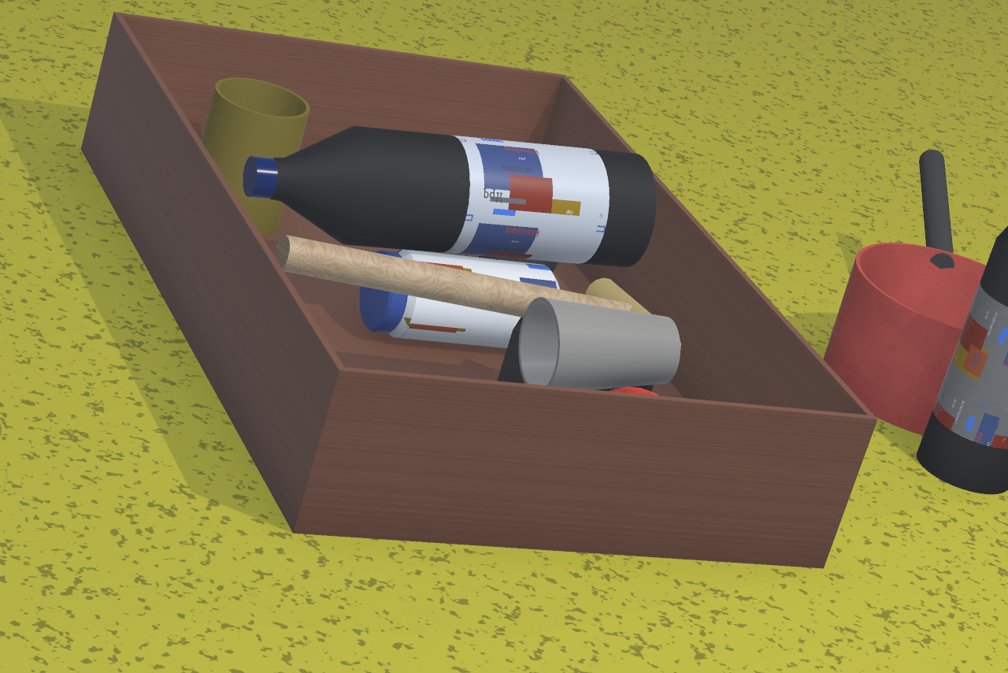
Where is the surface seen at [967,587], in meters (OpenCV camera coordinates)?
(0.331, 0.179, 2.200)

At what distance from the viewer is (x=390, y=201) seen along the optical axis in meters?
2.25

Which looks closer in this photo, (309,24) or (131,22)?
(131,22)

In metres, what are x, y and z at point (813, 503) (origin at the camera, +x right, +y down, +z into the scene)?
(0.214, 0.115, 2.132)

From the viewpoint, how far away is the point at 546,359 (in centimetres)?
218.0

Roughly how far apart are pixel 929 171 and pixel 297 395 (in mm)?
838

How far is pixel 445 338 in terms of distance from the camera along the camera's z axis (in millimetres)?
2306

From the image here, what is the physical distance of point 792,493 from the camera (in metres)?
2.12

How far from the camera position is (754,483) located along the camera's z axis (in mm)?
2105

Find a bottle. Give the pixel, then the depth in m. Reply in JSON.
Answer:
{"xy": [466, 195], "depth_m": 2.271}

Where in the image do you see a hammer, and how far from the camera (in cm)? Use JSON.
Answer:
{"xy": [434, 279], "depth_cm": 217.5}

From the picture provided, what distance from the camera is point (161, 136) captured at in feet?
7.56

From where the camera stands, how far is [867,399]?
243.9 centimetres

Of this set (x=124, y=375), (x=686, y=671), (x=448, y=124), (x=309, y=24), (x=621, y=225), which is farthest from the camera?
(x=309, y=24)

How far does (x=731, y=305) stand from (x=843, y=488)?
22.2cm

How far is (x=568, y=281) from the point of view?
2.51 meters

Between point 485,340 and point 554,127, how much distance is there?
0.34 metres

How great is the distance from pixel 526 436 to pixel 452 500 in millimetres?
64

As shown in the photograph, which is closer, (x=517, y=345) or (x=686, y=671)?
(x=686, y=671)
